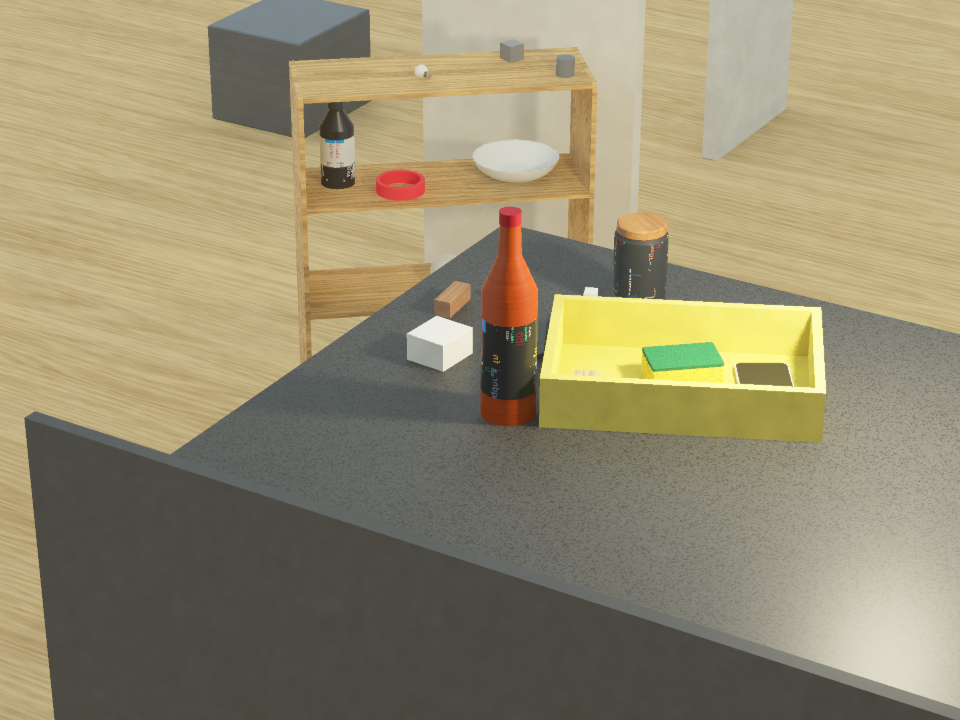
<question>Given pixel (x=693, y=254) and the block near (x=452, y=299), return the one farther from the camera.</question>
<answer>Pixel (x=693, y=254)</answer>
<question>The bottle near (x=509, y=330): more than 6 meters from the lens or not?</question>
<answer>Nope</answer>
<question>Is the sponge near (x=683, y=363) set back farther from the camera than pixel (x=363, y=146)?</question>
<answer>Nope</answer>
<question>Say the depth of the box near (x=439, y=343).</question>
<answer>~3.24 meters</answer>
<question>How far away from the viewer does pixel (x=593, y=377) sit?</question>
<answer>~3.08 meters</answer>
